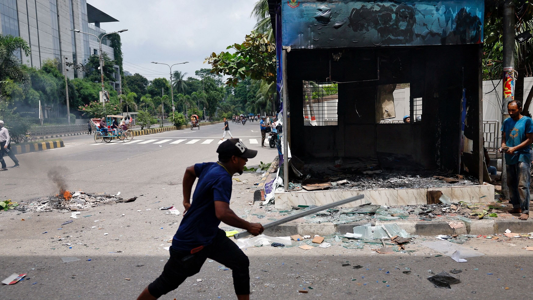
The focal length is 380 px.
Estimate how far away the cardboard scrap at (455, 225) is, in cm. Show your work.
Opposite edges: (448, 224), (464, 224)
Real span ≈ 20.9 cm
Apparent span = 464 - 448 = 16 px
Depth = focal length * real span / apparent span = 380 * 20.9 / 16 = 496.4 cm
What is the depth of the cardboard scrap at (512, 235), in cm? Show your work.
Opposite edges: (504, 234), (519, 234)
Real span ≈ 20.0 cm
Apparent span = 519 - 504 = 15 px
Depth = focal length * real span / apparent span = 380 * 20.0 / 15 = 506.7 cm
